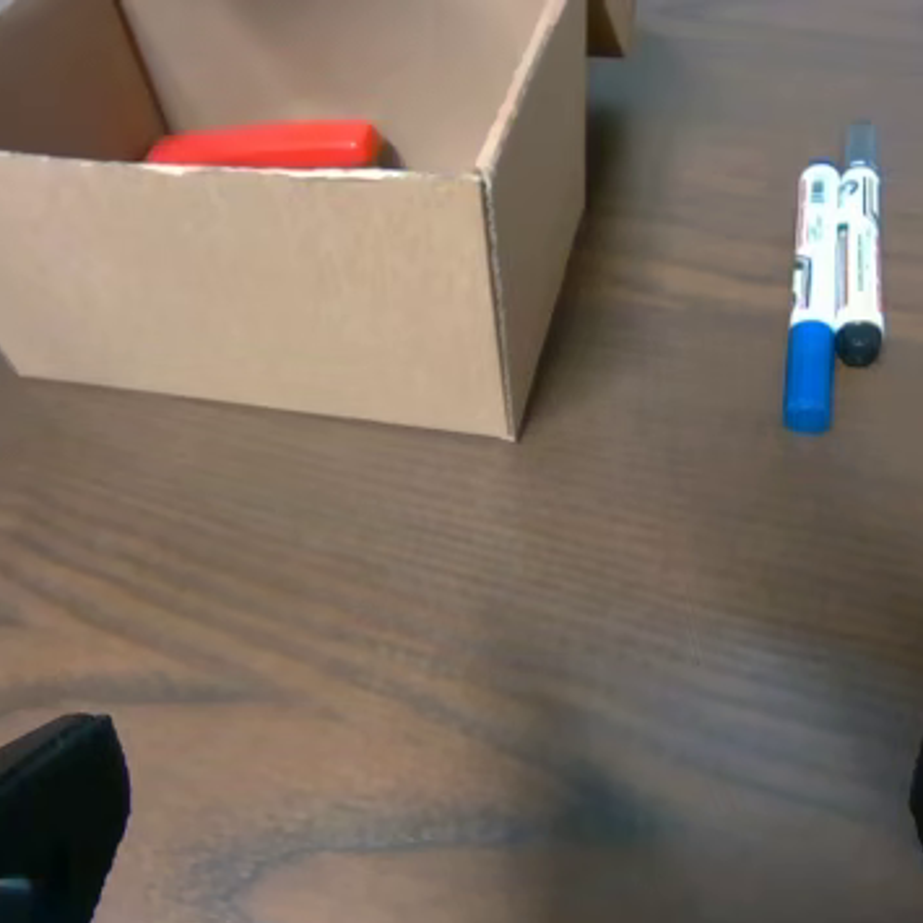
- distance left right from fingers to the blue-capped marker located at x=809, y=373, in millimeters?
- Right by 95 millimeters.
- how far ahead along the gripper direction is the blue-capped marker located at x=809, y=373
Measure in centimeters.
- ~18.6 centimeters.
